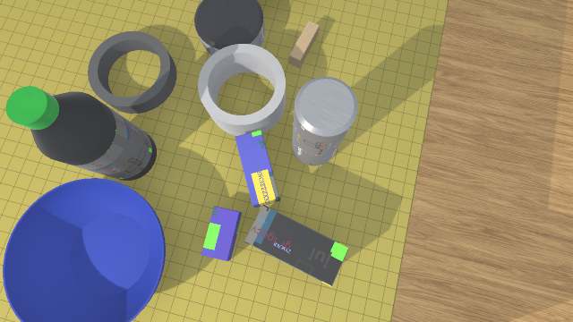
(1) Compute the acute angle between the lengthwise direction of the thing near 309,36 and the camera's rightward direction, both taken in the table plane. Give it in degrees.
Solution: 63
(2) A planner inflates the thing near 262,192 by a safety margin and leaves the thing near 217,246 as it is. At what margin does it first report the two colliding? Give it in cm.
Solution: 1.6
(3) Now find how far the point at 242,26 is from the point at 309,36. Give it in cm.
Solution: 8.3
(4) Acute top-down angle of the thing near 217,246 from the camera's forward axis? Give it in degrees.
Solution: 13
